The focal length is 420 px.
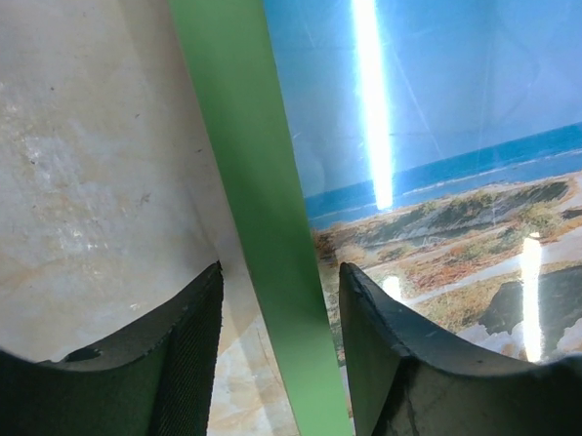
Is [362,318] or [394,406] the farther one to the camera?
[362,318]

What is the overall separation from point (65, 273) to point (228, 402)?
90 mm

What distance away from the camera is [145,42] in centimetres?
11.4

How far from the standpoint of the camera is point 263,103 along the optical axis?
0.405 feet

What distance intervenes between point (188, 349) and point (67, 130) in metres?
0.074

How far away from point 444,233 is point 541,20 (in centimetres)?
7.8

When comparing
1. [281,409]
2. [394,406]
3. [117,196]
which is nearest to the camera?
[394,406]

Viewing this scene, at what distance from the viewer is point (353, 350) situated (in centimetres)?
11.5

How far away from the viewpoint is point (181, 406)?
84mm

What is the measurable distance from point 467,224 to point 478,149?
0.098 feet

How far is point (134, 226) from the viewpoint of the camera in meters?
0.137

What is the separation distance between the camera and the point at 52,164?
0.402ft

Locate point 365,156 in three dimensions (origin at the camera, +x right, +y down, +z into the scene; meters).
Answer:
(0.025, -0.021, 0.143)

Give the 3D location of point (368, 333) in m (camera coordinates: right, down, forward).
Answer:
(0.017, 0.026, 0.095)

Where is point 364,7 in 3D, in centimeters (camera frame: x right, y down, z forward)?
(2.1, -6.1, 12.3)

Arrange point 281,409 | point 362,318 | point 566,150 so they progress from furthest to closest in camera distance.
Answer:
point 281,409, point 566,150, point 362,318

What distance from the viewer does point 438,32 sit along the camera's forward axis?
131mm

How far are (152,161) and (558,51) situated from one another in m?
0.139

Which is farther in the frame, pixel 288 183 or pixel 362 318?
pixel 288 183

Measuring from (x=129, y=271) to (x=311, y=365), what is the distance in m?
0.082

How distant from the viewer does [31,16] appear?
0.106m

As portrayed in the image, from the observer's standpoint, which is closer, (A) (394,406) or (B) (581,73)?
(A) (394,406)

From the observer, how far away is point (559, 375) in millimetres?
37
